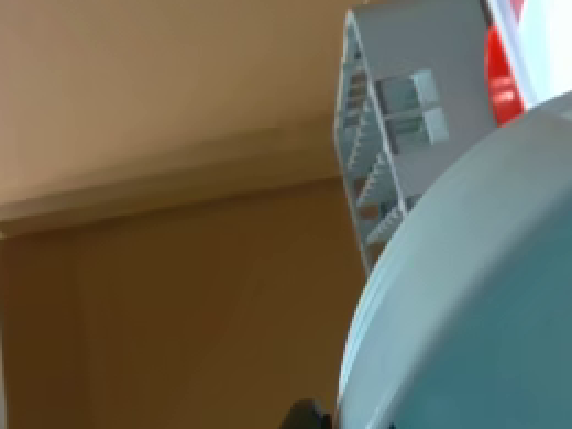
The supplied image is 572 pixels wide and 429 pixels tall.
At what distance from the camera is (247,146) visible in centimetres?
121.0

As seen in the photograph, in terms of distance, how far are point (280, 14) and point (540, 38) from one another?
47.9 cm

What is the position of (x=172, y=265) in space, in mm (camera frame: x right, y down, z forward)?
(-189, 84, 1237)

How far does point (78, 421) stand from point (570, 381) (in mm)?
1200

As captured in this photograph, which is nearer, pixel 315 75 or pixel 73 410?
pixel 315 75

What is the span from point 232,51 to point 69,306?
595 millimetres

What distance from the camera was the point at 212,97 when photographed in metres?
1.029

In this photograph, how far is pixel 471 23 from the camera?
54.2 centimetres

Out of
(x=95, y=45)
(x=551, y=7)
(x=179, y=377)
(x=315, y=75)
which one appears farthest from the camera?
(x=179, y=377)

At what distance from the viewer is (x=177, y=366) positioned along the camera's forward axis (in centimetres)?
119.5

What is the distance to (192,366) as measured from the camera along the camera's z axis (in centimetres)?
118.9

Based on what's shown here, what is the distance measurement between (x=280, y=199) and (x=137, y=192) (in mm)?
247

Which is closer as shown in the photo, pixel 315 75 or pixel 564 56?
pixel 564 56

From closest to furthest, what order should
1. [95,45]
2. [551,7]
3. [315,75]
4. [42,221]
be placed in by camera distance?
[551,7], [95,45], [315,75], [42,221]

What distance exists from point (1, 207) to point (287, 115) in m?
0.547

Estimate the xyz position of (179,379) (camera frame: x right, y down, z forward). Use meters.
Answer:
(-0.170, 0.265, 1.190)

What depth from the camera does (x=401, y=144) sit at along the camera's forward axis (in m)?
0.543

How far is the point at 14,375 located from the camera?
126.3cm

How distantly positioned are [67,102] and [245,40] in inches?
10.13

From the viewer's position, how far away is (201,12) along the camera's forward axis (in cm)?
79.8

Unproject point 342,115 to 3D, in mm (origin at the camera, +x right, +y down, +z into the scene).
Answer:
(72, -126, 895)

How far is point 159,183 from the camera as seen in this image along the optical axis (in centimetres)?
123.8
